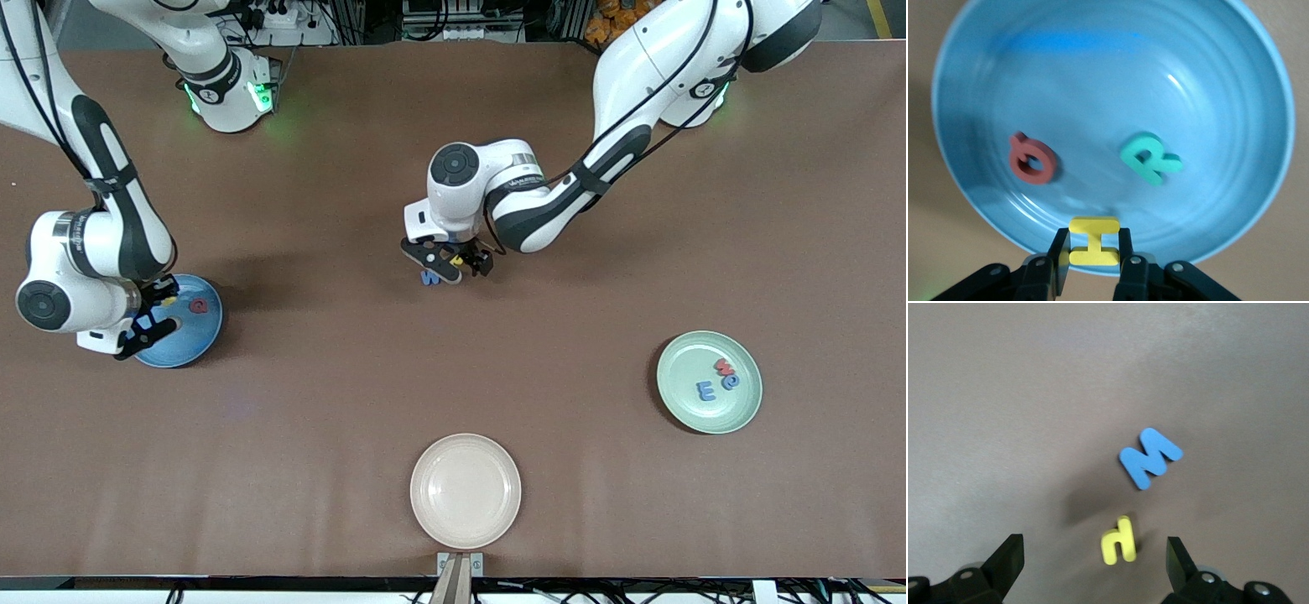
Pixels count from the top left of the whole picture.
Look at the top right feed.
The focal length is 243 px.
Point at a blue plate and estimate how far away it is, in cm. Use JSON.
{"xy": [1115, 75], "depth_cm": 13.3}
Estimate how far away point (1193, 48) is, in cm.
12.0
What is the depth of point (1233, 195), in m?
0.151
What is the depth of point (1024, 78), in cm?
13.9
